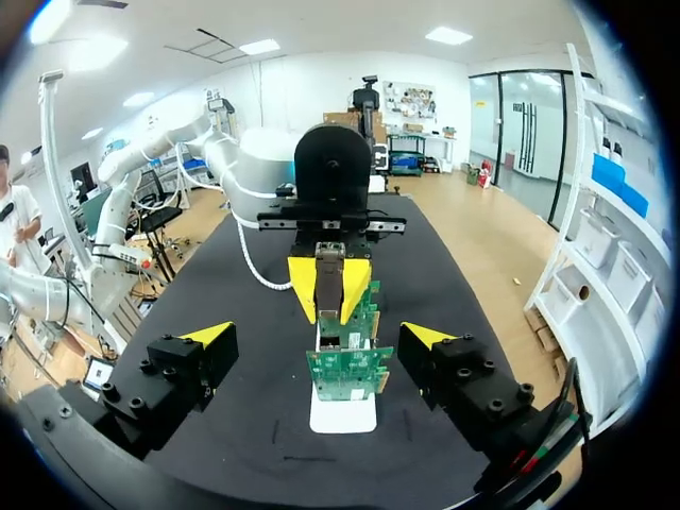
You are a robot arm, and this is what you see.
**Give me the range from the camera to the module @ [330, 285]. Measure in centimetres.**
14.4 centimetres.

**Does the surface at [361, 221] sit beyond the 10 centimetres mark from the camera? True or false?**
True.

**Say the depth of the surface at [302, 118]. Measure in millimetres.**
3301 millimetres.

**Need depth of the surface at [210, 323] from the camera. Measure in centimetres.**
35.5 centimetres.

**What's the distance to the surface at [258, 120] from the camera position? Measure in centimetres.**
331.4 centimetres.

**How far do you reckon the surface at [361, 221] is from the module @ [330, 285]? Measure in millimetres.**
77 millimetres.

